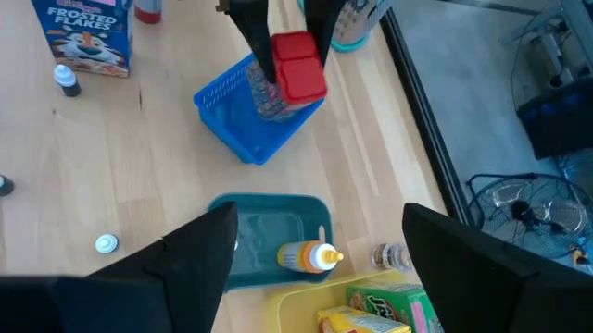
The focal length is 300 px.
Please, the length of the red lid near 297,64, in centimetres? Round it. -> ~7 centimetres
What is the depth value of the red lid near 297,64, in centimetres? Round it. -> ~28 centimetres
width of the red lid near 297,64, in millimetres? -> ~44 millimetres
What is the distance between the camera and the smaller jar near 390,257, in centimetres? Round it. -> ~43 centimetres
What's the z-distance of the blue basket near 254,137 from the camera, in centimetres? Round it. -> ~43 centimetres
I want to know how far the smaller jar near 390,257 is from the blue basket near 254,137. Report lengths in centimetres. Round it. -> ~26 centimetres
